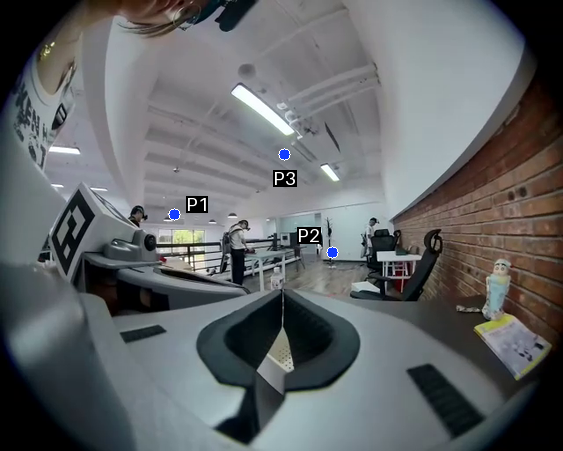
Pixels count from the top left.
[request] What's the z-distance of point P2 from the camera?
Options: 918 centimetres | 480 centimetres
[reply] 480 centimetres
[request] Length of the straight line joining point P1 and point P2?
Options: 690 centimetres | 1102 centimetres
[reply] 690 centimetres
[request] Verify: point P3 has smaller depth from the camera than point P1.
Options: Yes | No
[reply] Yes
